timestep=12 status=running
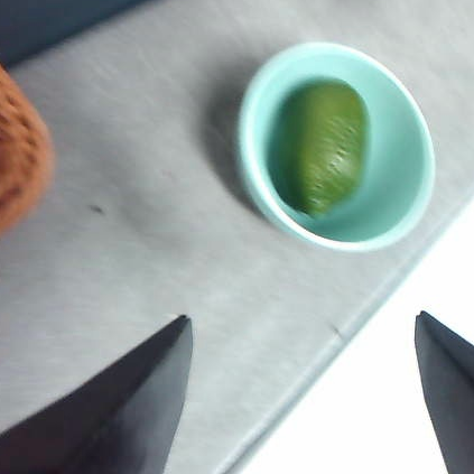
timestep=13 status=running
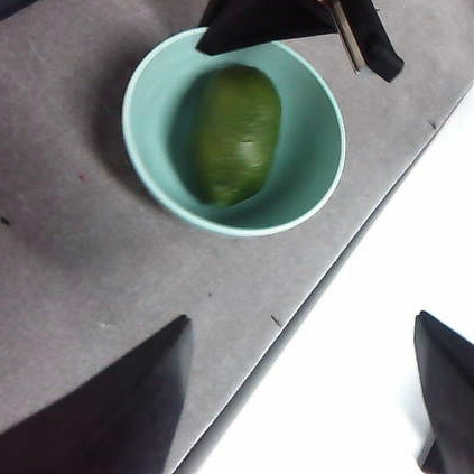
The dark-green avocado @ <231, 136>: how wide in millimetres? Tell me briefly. Something like 47 mm.
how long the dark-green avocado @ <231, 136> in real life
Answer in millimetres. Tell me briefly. Around 82 mm, longest side.
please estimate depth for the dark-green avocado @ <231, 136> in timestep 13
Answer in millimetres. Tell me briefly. Around 282 mm.
